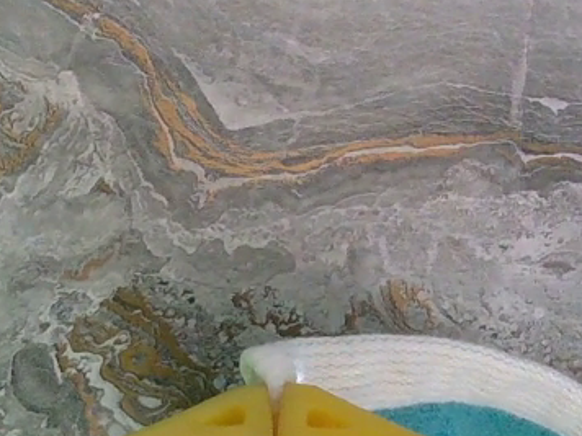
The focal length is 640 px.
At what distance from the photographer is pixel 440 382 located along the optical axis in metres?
0.11

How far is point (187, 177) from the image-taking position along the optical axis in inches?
5.74

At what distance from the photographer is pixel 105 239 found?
141mm

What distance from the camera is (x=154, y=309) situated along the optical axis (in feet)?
0.48

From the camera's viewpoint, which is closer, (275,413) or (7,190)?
(275,413)

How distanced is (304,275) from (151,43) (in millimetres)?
65

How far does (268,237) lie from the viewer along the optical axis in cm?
15.3

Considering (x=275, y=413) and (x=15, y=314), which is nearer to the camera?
(x=275, y=413)

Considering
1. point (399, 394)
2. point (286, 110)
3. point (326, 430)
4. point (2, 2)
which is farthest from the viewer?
point (286, 110)

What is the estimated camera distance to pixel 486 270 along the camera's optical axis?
17.2 cm

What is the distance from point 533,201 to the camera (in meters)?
0.17

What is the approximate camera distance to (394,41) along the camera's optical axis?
159mm

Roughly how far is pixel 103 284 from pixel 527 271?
111 mm

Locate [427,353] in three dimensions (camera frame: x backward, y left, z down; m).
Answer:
(-0.108, -0.022, 0.022)

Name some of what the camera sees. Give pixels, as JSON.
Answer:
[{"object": "teal towel", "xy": [502, 428]}]

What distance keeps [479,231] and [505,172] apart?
1.7 centimetres

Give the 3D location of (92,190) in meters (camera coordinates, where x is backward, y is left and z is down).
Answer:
(-0.140, 0.044, -0.006)

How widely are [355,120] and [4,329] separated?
0.307ft
